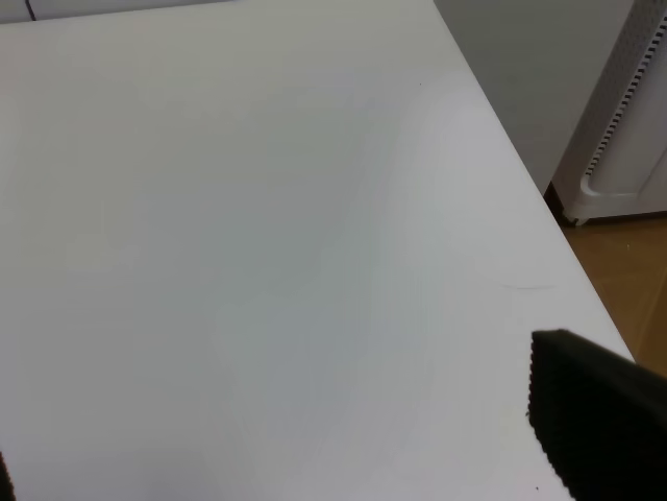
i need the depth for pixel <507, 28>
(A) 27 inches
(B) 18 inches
A
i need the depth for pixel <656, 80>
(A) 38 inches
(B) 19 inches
A
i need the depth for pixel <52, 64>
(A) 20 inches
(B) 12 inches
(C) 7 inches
A
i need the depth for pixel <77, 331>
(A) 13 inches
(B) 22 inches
A
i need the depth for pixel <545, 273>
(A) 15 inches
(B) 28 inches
A
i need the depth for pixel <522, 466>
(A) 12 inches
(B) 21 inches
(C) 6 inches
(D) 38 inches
A
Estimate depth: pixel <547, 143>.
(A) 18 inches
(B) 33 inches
B
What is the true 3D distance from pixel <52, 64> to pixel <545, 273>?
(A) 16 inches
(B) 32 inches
A
